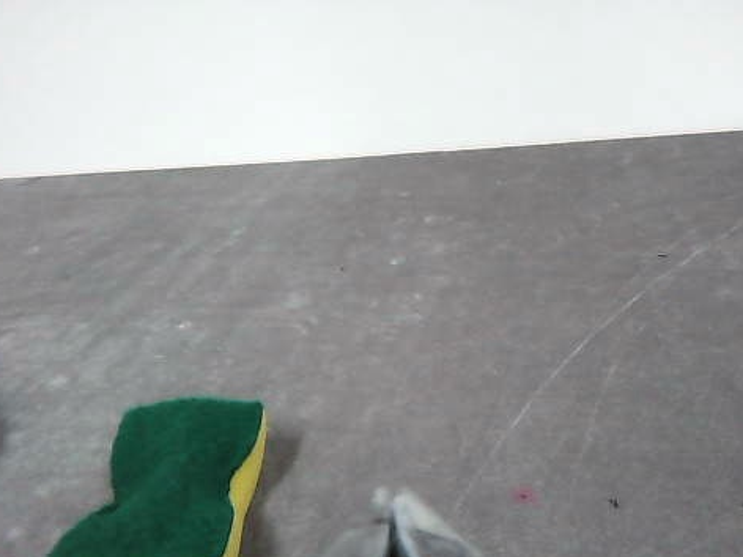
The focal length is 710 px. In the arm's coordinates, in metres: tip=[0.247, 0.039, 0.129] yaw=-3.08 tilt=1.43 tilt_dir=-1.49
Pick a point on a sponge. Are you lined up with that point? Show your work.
Sponge: at (155, 554)
Spot straight below the gripper: below the image
Gap right in the image ≈ -0.092 m
Gap up in the image ≈ 0.087 m
Image right, in the arm's axes = (cos(yaw), sin(yaw)) = (cos(-3.08), sin(-3.08)) = (-0.998, -0.062)
Image up, in the arm's axes = (-sin(yaw), cos(yaw)) = (0.062, -0.998)
Move = gap right · image right + gap up · image up = -0.092 · (-0.998, -0.062) + 0.087 · (0.062, -0.998) = (0.097, -0.081) m
Goal = tip + move = (0.247, 0.039) + (0.097, -0.081) = (0.344, -0.042) m
Length of the move = √(0.097² + (-0.081)²) = 0.126 m
Lined up (within 0.02 m)? 0.126 ≥ 0.02, so no
